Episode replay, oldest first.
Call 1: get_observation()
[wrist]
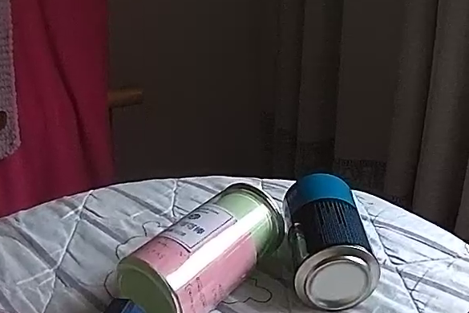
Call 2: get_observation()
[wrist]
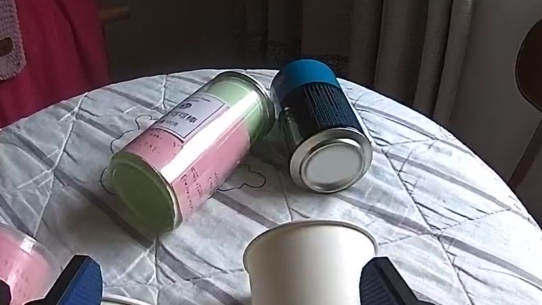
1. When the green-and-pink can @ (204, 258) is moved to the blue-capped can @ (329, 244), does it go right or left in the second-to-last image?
right
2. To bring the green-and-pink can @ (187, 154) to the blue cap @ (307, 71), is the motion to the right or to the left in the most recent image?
right
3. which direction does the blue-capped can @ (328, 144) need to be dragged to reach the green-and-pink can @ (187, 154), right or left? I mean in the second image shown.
left
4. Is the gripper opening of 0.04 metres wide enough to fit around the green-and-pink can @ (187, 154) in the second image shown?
no
